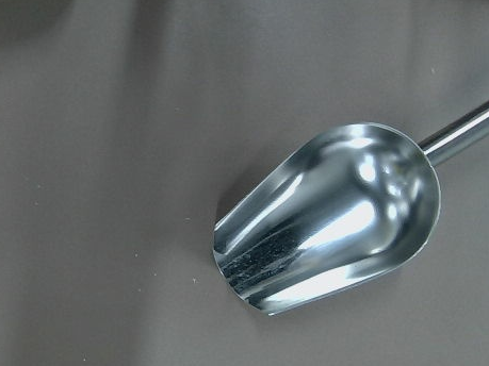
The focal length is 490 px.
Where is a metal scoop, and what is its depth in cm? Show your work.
Pixel: (337, 217)
Endpoints: (366, 123), (417, 252)
Apparent size = √((417 − 366)² + (252 − 123)²) = 139 px
Physical size ≈ 8.8 cm
Depth = focal length × physical size / apparent size = 490 × 8.8 / 139 = 31.0 cm
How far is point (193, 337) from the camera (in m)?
0.342
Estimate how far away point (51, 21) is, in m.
0.346
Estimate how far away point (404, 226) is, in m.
0.321
